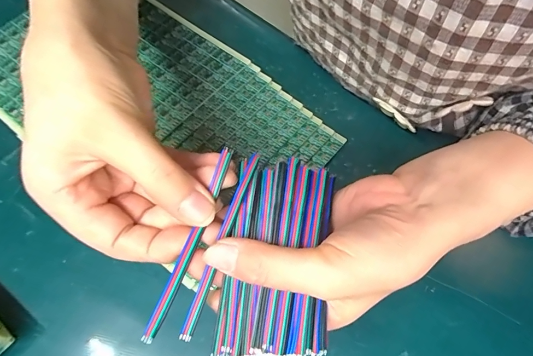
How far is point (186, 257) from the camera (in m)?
0.17
